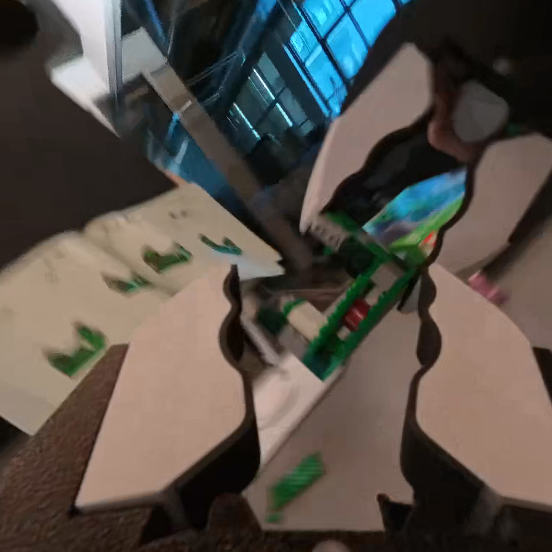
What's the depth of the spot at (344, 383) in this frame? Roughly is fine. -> Around 49cm.
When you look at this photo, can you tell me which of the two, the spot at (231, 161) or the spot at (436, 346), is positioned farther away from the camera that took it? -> The spot at (231, 161).
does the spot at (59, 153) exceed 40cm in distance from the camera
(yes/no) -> Yes.
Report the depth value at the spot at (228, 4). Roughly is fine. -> Around 492cm.
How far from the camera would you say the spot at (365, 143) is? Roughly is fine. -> Around 17cm.
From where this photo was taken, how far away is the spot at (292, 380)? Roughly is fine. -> Around 58cm.
